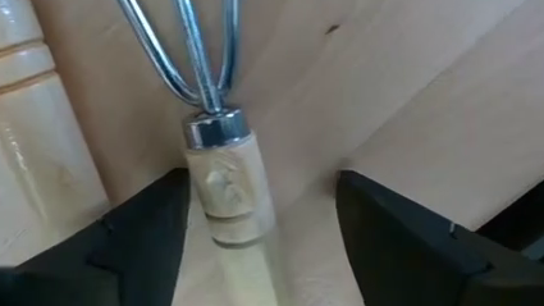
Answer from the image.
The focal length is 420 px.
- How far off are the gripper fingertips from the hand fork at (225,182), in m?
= 0.019
